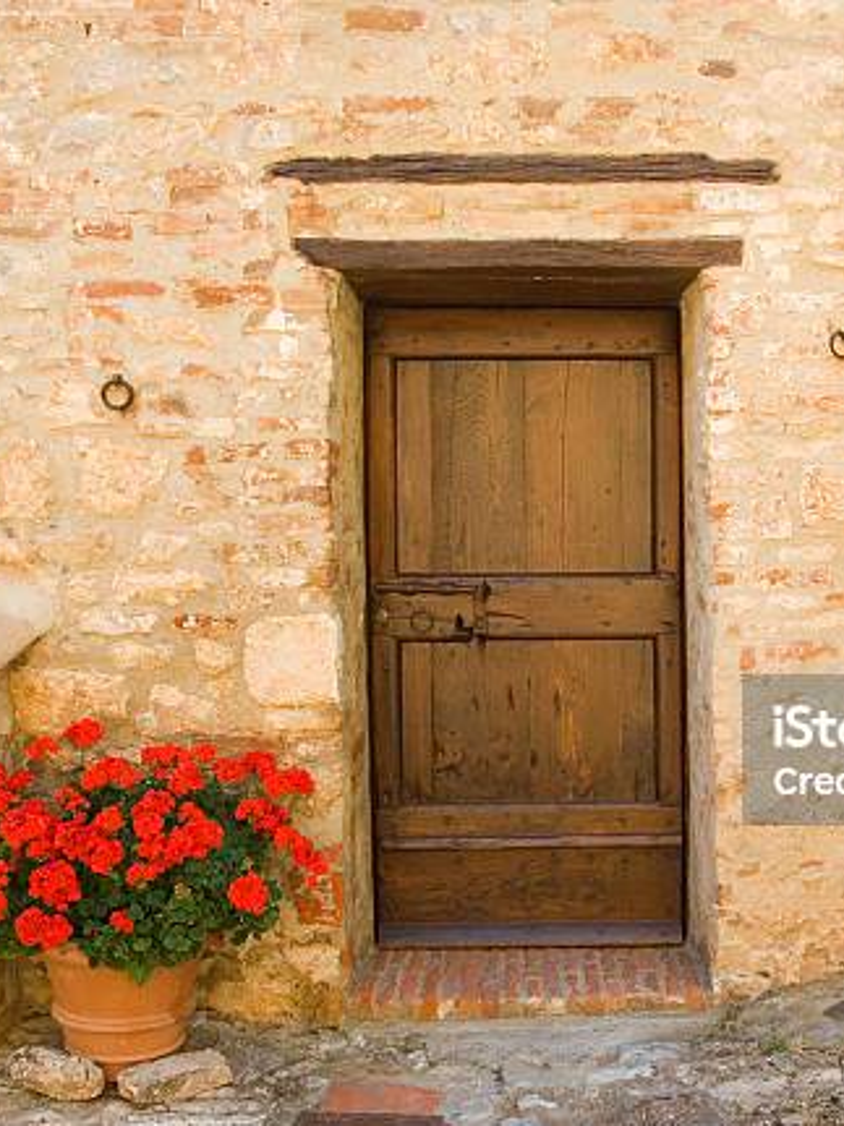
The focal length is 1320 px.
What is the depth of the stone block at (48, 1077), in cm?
323.4
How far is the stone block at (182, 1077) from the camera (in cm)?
323.8
